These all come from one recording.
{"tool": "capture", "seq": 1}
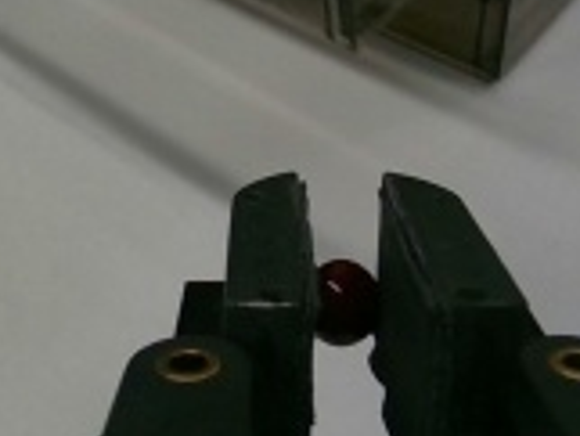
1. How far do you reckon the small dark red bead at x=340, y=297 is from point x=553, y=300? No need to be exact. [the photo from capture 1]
around 14 cm
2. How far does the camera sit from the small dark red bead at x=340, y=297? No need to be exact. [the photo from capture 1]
around 9 cm
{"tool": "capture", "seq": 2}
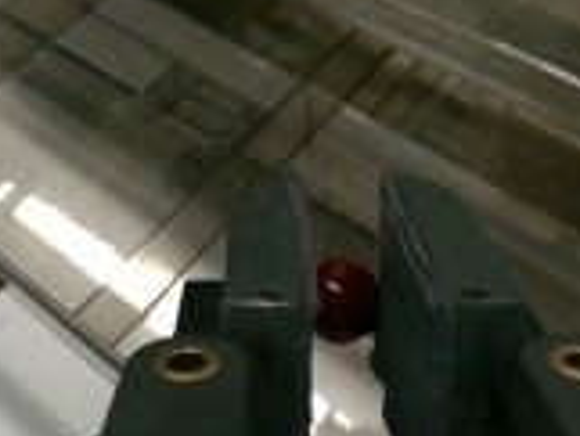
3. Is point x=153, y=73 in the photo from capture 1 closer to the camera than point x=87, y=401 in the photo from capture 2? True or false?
false
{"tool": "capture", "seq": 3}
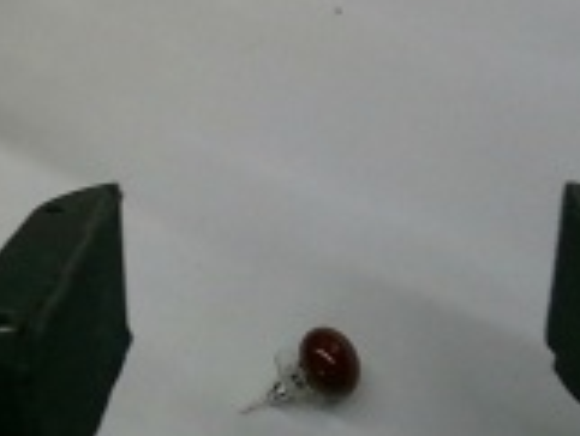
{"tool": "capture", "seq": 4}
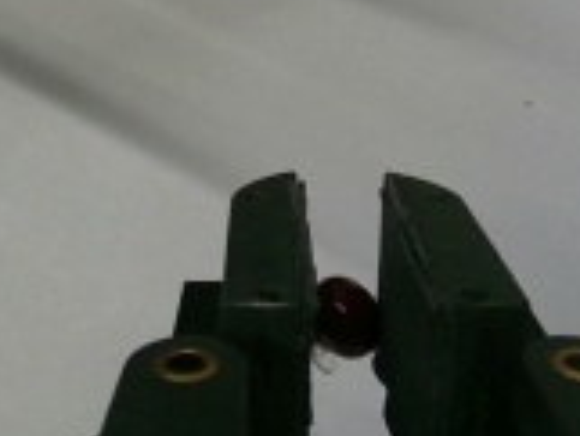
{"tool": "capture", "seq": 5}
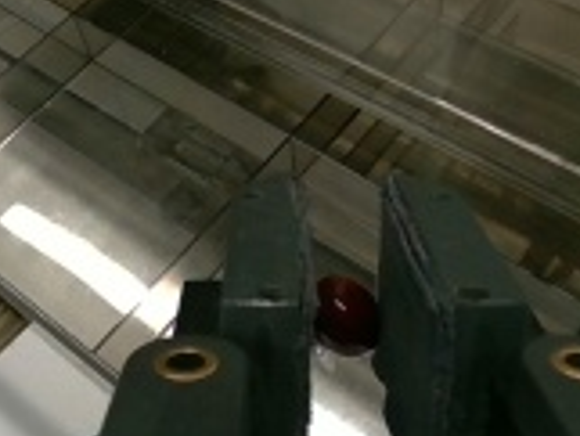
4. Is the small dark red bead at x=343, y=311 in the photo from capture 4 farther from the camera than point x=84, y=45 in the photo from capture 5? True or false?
false
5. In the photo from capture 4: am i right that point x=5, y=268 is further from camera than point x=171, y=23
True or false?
false
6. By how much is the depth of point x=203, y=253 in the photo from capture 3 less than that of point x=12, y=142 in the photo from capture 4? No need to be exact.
5 cm
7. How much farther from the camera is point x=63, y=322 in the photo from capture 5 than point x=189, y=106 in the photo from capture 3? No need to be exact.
9 cm
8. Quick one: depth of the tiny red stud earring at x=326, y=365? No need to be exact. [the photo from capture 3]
around 12 cm
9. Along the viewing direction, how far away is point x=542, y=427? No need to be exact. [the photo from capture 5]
around 7 cm
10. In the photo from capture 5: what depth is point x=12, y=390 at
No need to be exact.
around 24 cm
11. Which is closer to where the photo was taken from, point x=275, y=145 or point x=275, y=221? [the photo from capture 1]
point x=275, y=221
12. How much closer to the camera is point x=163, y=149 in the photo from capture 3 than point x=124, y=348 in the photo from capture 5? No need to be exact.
9 cm
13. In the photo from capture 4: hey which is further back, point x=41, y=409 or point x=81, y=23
point x=81, y=23
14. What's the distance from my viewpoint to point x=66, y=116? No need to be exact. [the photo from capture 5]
around 29 cm
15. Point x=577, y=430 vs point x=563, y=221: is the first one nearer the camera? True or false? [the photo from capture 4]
true
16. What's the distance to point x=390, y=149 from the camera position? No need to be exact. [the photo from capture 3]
around 15 cm
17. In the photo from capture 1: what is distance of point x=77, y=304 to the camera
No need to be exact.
around 22 cm
